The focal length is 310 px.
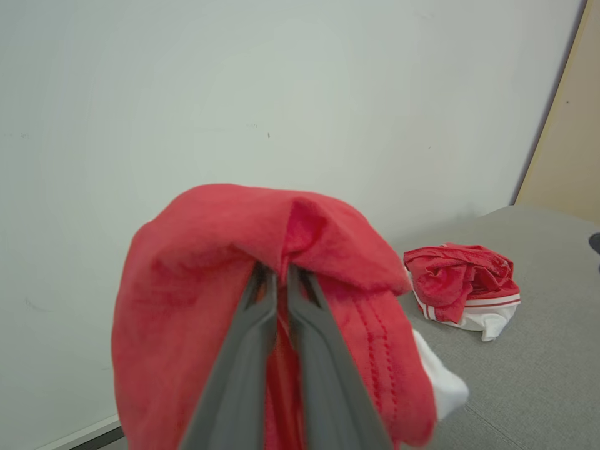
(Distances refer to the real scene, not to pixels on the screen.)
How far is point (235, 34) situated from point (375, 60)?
0.33 meters

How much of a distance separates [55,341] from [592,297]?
94.8 centimetres

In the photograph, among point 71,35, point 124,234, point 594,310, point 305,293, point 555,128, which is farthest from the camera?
point 555,128

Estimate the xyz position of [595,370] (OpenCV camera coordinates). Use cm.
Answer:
(41.6, 20.5, 42.9)

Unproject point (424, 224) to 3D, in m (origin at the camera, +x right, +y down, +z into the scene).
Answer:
(0.420, -0.002, 1.074)

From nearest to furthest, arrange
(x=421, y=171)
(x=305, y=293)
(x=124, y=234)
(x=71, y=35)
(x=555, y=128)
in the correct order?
1. (x=305, y=293)
2. (x=71, y=35)
3. (x=124, y=234)
4. (x=421, y=171)
5. (x=555, y=128)

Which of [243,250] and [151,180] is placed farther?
[151,180]

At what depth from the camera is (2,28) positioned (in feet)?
0.98

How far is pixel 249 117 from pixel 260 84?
57mm

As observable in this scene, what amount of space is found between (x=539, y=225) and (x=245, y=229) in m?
1.05

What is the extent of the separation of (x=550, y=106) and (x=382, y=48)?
1.23 metres

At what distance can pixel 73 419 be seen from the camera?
19.78 inches

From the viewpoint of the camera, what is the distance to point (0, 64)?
1.009 feet

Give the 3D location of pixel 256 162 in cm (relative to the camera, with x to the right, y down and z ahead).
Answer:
(-8.2, -11.6, 57.2)

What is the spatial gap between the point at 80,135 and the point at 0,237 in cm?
17.2

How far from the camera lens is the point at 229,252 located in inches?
3.85

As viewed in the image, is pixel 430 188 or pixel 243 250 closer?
pixel 243 250

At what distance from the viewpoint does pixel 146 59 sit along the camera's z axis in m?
0.40

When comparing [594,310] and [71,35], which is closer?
[71,35]

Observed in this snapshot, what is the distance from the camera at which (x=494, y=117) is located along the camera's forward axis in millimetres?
1113

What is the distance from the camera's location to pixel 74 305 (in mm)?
443

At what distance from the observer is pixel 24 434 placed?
17.74 inches

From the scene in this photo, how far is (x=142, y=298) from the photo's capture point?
0.358 feet
